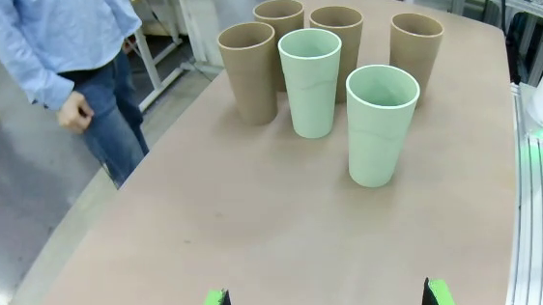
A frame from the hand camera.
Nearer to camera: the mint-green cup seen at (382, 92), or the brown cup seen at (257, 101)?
mint-green cup
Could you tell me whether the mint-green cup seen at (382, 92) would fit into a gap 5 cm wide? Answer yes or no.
no
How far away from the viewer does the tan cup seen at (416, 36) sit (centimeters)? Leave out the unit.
47.0
